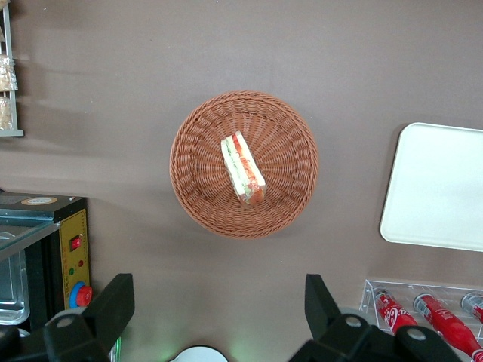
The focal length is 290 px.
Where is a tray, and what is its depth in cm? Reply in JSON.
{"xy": [438, 188], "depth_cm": 63.6}
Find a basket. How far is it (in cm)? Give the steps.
Location: (196, 173)
Edge pixels: (169, 165), (318, 165)
Size in the image = 318 - 169 = 149 px
Real size ≈ 29.4 cm
Depth = focal length × real size / size in the image = 290 × 29.4 / 149 = 57.2 cm
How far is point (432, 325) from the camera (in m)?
0.630
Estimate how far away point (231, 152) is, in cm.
56.6
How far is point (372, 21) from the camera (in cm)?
57.1
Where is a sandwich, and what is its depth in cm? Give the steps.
Location: (241, 167)
Edge pixels: (229, 175), (255, 163)
Size in the image = √((255 - 229)² + (175 - 163)²) = 29 px
Real size ≈ 5.3 cm
Depth = focal length × real size / size in the image = 290 × 5.3 / 29 = 53.0 cm
